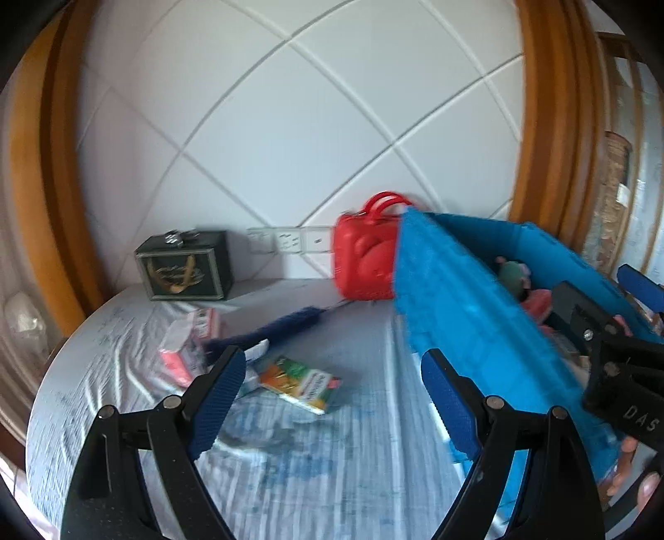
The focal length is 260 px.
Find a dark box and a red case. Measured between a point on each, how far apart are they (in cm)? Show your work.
Dark box: at (184, 266), depth ≈ 60.6 cm
Red case: at (365, 261), depth ≈ 62.2 cm
Gap in the image plane ≈ 47.9 cm
Depth gap = 62.2 − 60.6 = 1.6 cm
Distance = √(gap in the image plane² + depth gap²) = √(47.9² + 1.6²) = 47.9 cm
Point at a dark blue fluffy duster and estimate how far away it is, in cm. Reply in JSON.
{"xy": [270, 327], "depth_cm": 55.7}
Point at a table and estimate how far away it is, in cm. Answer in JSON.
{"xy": [332, 477], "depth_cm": 30.8}
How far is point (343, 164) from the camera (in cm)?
62.9
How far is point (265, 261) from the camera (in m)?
0.755
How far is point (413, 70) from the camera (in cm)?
49.2
